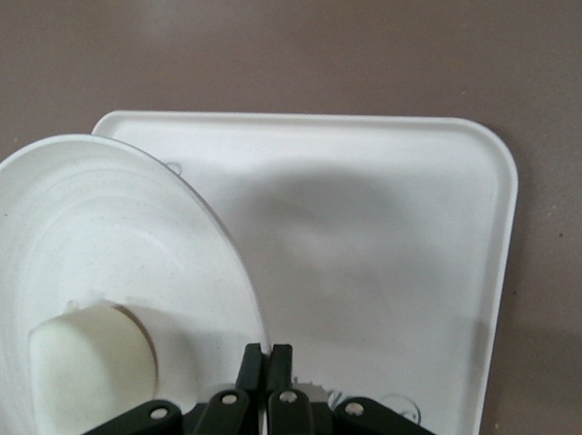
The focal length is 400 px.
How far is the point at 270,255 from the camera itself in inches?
10.20

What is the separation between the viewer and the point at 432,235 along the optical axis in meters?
0.216

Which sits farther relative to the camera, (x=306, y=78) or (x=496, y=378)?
(x=306, y=78)

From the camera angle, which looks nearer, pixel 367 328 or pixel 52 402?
pixel 52 402

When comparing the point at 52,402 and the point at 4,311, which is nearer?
the point at 52,402

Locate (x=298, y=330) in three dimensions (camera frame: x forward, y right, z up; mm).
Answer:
(254, 5, -72)

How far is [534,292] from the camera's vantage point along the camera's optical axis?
0.650 feet

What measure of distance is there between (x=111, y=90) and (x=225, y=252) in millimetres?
221

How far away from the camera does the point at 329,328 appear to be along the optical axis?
245 millimetres

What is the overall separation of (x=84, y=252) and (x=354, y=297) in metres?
0.151

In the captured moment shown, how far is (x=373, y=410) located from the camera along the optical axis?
0.350 ft

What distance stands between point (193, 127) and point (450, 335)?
21.2 centimetres

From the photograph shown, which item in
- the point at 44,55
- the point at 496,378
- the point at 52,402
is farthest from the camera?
the point at 44,55

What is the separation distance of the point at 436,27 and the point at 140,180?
0.563ft

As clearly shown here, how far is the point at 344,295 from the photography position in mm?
239

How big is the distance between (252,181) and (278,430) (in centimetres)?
18.3

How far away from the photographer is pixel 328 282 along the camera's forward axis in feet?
0.799

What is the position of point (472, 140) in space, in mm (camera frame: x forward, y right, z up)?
(203, 92, 39)

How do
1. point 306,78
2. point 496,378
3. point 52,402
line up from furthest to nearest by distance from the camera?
1. point 306,78
2. point 496,378
3. point 52,402

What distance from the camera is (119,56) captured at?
31.8 cm

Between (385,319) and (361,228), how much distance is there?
0.054 meters

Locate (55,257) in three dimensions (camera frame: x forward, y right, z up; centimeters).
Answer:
(21.4, -12.6, -2.1)

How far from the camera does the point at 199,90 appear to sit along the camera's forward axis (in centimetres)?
28.5
